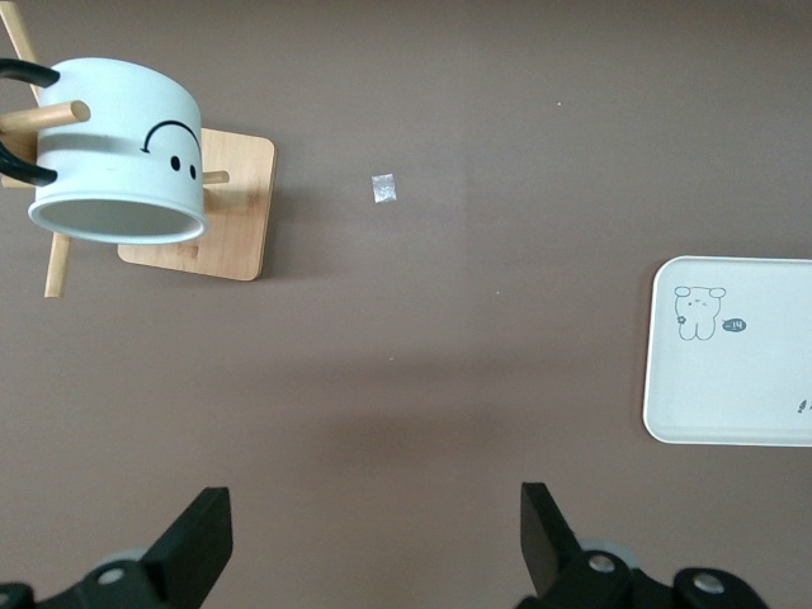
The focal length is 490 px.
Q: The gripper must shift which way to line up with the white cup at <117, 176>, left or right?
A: Left
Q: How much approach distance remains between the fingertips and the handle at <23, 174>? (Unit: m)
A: About 0.098 metres
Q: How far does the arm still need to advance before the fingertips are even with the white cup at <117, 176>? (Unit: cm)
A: About 11.7 centimetres
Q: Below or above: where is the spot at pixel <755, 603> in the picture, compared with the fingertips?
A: Below
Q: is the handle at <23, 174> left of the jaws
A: Yes
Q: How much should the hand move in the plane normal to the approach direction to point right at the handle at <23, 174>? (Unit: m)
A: Left 0.189 metres / up 0.124 metres
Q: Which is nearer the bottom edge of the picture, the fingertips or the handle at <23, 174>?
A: The fingertips
